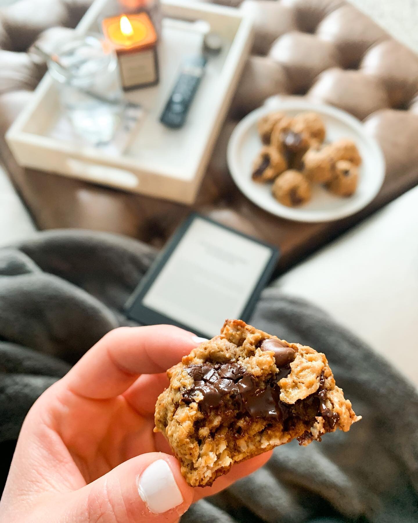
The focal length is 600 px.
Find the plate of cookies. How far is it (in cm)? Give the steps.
Position in the image: (305, 161)
Opposite edges: (229, 143), (384, 177)
Size in pixels = √((384 − 229)² + (177 − 143)²) = 159 px
Actual size ≈ 20.9 cm
Distance = focal length × actual size ÷ size in pixels = 600 × 20.9 ÷ 159 = 78.9 cm
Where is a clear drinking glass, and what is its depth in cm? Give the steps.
Position in the image: (88, 87)
Opposite edges: (75, 39), (103, 143)
Size in pixels = √((103 − 75)² + (143 − 39)²) = 108 px
Actual size ≈ 14.3 cm
Distance = focal length × actual size ÷ size in pixels = 600 × 14.3 ÷ 108 = 79.4 cm
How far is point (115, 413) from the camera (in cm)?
63.1
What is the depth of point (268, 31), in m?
0.879
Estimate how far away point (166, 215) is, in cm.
78.9
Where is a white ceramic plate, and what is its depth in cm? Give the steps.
Position in the image: (320, 196)
Opposite edges: (227, 152), (384, 175)
Size in pixels = √((384 − 227)² + (175 − 152)²) = 159 px
Actual size ≈ 21.4 cm
Distance = focal length × actual size ÷ size in pixels = 600 × 21.4 ÷ 159 = 80.8 cm
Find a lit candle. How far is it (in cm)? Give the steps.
Position in the image: (133, 48)
Opposite edges: (124, 14), (144, 86)
Size in pixels = √((144 − 124)² + (86 − 14)²) = 75 px
Actual size ≈ 9.8 cm
Distance = focal length × actual size ÷ size in pixels = 600 × 9.8 ÷ 75 = 78.4 cm
